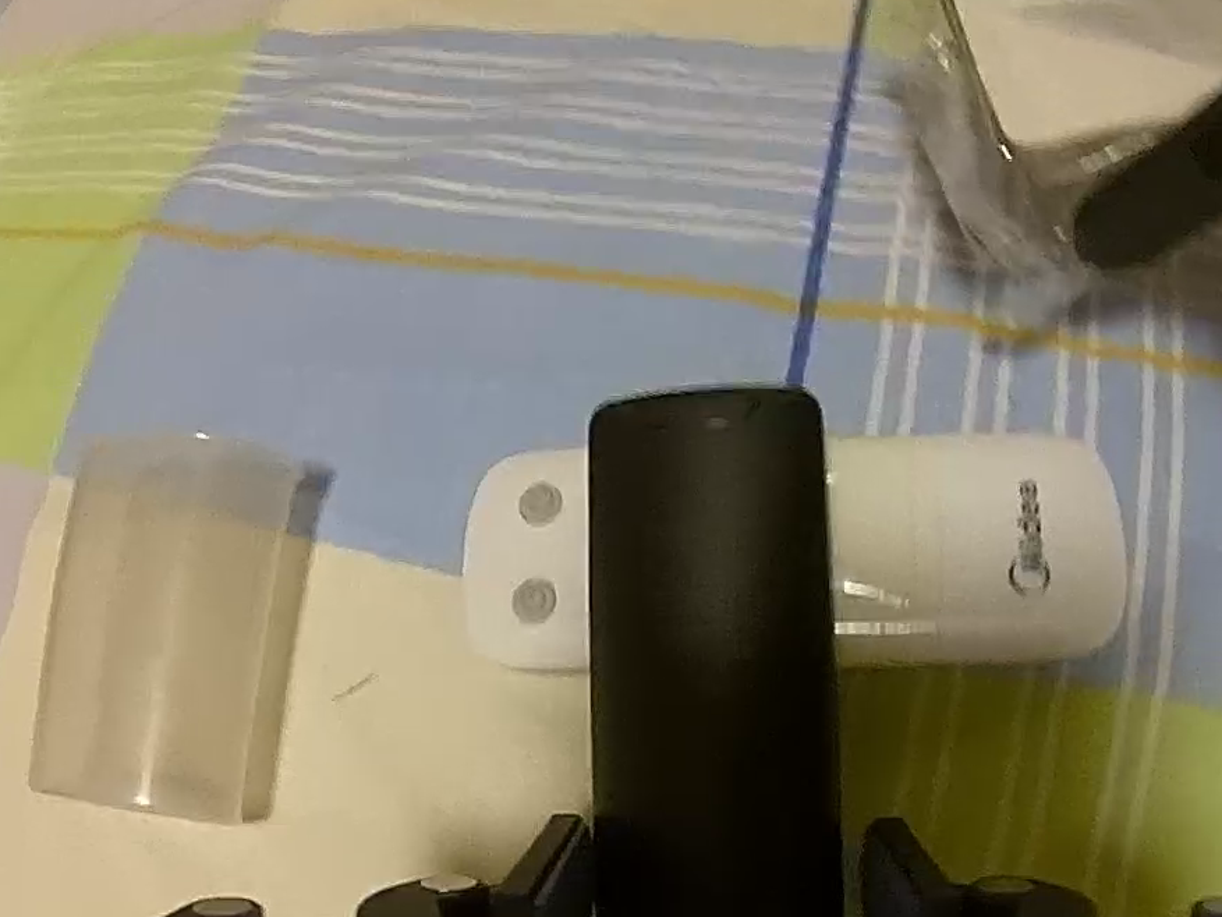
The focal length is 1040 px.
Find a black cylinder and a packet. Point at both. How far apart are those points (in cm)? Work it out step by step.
Black cylinder: pixel (714, 673), depth ≈ 14.6 cm
Packet: pixel (1105, 46), depth ≈ 15.6 cm
Offset in the image plane ≈ 12.7 cm
Depth offset = 15.6 − 14.6 = 1.0 cm
Straight-line distance = √(offset in the image plane² + depth offset²) = √(12.7² + 1.0²) = 12.7 cm
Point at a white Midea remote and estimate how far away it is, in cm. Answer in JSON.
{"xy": [977, 563], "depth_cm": 16.8}
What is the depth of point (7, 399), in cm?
22.2
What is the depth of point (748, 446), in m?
0.152
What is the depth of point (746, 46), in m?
0.225
